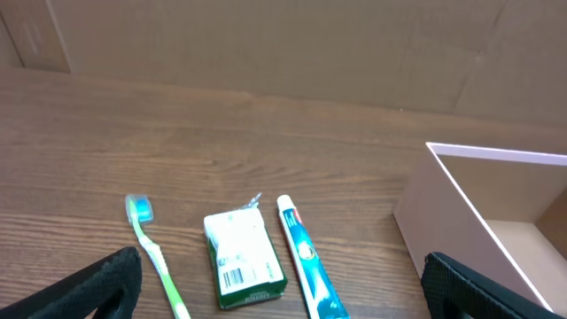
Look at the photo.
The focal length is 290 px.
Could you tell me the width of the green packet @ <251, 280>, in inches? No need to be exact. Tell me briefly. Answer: A gripper closing on the green packet @ <251, 280> needs an opening of about 2 in.
